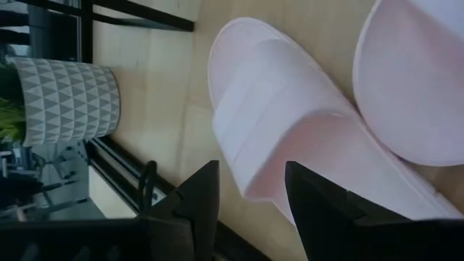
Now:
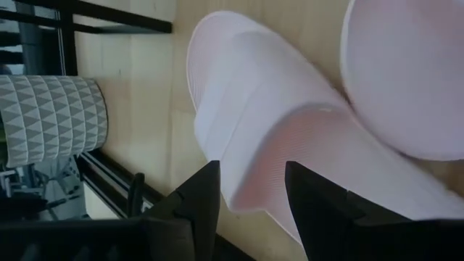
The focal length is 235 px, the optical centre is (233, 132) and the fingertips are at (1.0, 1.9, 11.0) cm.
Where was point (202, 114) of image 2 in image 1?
[221, 113]
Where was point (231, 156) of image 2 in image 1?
[247, 152]
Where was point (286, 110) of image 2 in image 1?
[300, 115]
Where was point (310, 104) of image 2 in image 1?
[322, 110]
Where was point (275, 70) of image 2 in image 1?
[294, 77]
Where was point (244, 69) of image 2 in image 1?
[266, 73]
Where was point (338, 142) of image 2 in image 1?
[344, 144]
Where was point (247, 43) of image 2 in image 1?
[269, 50]
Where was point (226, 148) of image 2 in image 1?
[243, 145]
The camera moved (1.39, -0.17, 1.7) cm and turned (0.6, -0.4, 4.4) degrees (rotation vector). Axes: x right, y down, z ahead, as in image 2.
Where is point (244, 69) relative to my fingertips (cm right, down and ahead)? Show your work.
Same point in image 1: (266, 73)
Lens distortion: small
With the camera's turn undone = (266, 73) rotated by (-0.6, 0.4, -4.4) degrees = (263, 73)
Parallax in x = 263 - 244 = 19 px
Pixels from centre = 263 - 233 = 30 px
Depth = (focal length · move right - pixels from centre · move ahead) / parallax = (235 · 1.39 - 30 · 1.7) / 19 = (326.65 - 51) / 19 = 275.65 / 19 = 14.5 cm
Right of the camera = (x - centre x) · depth / focal length = (244 - 233) · 14.5 / 235 = 0.7 cm
Down from the camera = (y - centre y) · depth / focal length = (69 - 132) · 14.5 / 235 = -3.9 cm
From the fingertips = (right, down, depth) - fingertips = (0.7, -3.9, 14.5) - (1.0, 1.9, 11.0) = (-0.3, -5.8, 3.5) cm
Would the fingertips close on that exact spot? no
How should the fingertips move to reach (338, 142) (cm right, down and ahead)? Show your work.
Same point in image 1: (344, 144)
Lens distortion: small
With the camera's turn undone = (344, 144) rotated by (-0.6, 0.4, -4.4) degrees = (347, 138)
Parallax in x = 347 - 338 = 9 px, too small to triangulate
Depth by eye ≈ 14.3 cm
Right of the camera = (x - centre x) · depth / focal length = (338 - 233) · 14.3 / 235 = 6.4 cm
Down from the camera = (y - centre y) · depth / focal length = (142 - 132) · 14.3 / 235 = 0.6 cm
From the fingertips = (right, down, depth) - fingertips = (6.4, 0.6, 14.3) - (1.0, 1.9, 11.0) = (5.4, -1.3, 3.3) cm
Would the fingertips close on that exact spot? no
